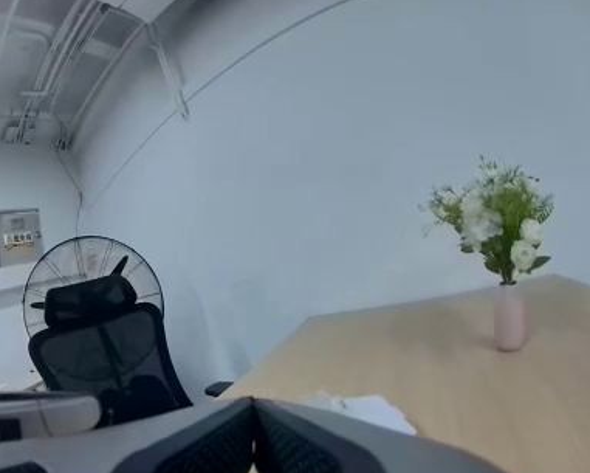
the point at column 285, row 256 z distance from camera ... 1052 mm
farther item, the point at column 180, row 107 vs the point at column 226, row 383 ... the point at column 180, row 107
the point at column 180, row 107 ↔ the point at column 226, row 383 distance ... 1544 mm
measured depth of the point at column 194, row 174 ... 1269 mm
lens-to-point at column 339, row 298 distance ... 956 mm
